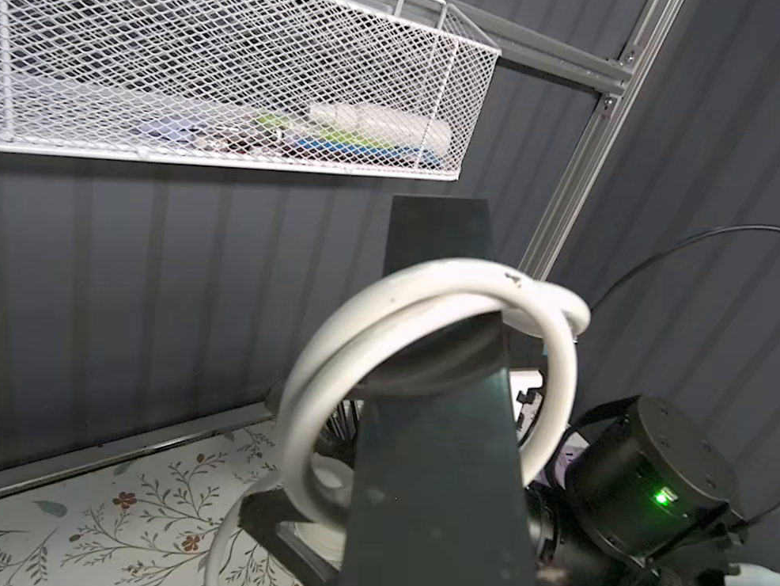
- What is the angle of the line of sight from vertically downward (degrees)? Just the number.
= 59
